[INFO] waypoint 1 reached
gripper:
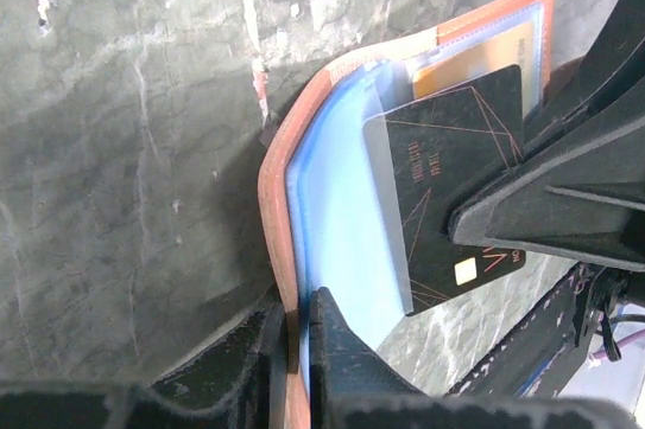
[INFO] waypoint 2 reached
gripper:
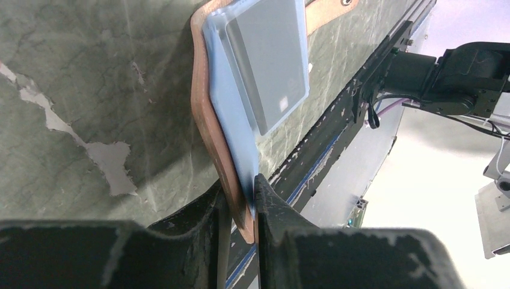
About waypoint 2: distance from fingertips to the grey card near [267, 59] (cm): 7.2
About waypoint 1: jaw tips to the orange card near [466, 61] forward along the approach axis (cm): 7.1
